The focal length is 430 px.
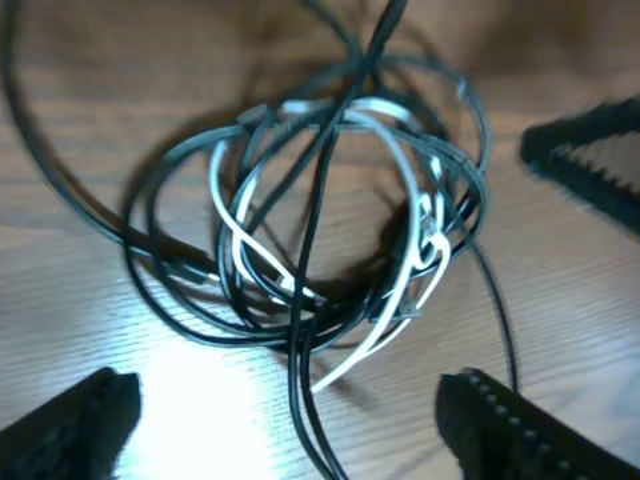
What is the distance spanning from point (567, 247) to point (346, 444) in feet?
0.642

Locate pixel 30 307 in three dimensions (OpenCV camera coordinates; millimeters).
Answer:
(-128, 30, 182)

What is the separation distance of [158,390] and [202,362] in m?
0.026

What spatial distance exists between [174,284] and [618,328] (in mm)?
330

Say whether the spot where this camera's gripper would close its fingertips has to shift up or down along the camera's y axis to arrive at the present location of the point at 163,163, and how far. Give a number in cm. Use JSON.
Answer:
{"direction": "up", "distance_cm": 6.8}

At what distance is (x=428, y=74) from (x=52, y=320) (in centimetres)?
22.1

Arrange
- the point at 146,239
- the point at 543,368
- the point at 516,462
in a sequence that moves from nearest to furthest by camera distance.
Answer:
the point at 516,462
the point at 146,239
the point at 543,368

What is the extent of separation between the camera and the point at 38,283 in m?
0.181

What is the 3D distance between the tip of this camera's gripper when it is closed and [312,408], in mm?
145

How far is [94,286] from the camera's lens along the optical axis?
0.624ft

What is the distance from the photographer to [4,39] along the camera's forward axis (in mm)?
157

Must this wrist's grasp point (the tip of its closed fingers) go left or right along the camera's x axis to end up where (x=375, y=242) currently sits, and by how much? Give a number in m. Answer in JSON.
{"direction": "right", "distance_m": 0.037}

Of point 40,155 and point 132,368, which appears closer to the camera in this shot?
point 40,155

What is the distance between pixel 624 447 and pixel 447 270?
10.64 inches

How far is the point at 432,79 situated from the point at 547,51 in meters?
0.079

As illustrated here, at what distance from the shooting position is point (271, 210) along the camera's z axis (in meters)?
0.215

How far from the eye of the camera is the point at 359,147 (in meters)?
0.225

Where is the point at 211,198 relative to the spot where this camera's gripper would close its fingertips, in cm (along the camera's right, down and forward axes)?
(-4.4, -5.4, 10.7)

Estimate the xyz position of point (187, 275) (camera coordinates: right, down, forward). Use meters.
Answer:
(-0.063, 0.017, 0.202)

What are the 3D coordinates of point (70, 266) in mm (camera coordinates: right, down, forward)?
(-111, 12, 184)

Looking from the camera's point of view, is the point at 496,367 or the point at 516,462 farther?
the point at 496,367

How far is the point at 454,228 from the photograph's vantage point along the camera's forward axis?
248 millimetres

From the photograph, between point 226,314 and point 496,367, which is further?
point 496,367

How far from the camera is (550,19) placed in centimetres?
25.3

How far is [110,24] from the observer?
0.170 m

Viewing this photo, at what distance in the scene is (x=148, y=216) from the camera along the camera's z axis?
0.191m

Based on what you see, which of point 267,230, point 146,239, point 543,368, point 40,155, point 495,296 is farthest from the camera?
point 543,368
